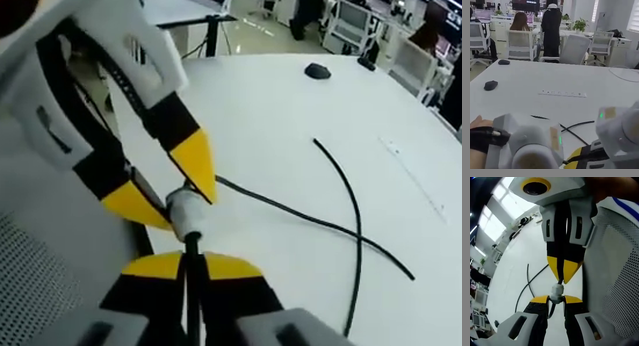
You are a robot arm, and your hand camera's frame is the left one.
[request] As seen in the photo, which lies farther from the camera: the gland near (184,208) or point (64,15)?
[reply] the gland near (184,208)
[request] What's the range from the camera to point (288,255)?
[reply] 310 mm
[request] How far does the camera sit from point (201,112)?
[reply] 471 mm
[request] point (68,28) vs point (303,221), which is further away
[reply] point (303,221)
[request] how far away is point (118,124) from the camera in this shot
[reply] 409 mm
